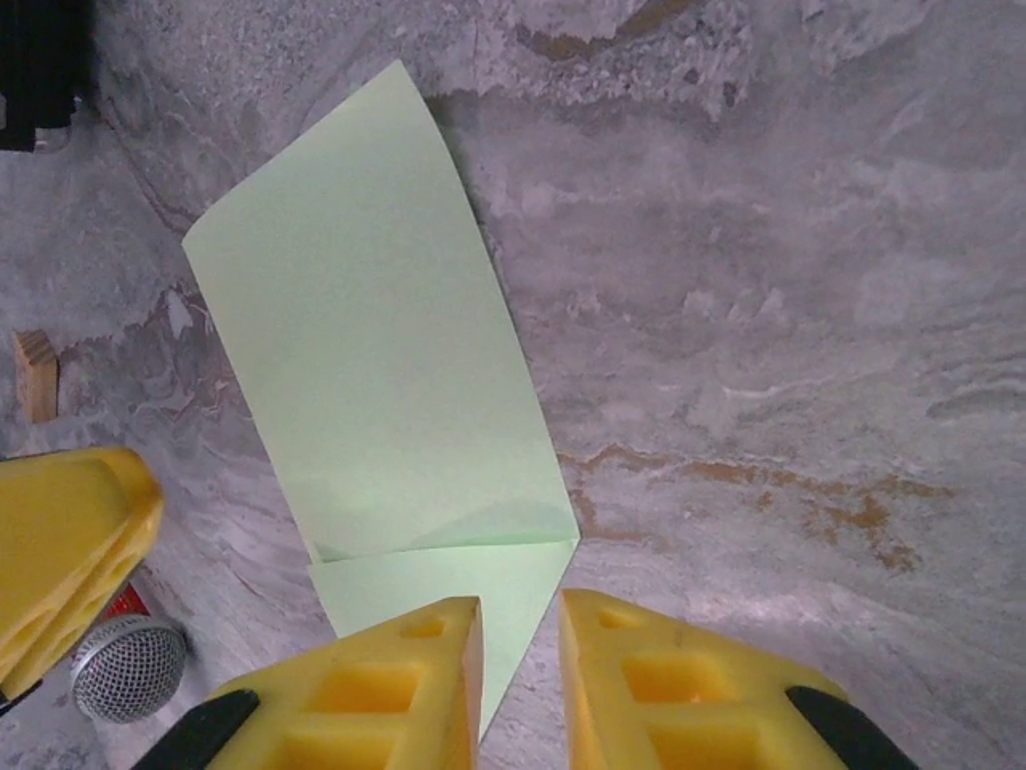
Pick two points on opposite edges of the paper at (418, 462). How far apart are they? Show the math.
Actual span: about 14.8 cm
Edges: (295, 143), (505, 687)
Span in the image = sqrt((505 - 295)^2 + (687 - 143)^2) = 583 px
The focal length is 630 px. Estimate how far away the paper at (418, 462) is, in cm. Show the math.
Depth = focal length * actual span / span in the image = 630 * 14.8 / 583 = 16.0 cm
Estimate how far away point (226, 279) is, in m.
0.203
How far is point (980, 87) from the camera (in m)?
0.072
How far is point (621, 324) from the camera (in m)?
0.111
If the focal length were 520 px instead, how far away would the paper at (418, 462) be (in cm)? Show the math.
Depth = focal length * actual span / span in the image = 520 * 14.8 / 583 = 13.2 cm
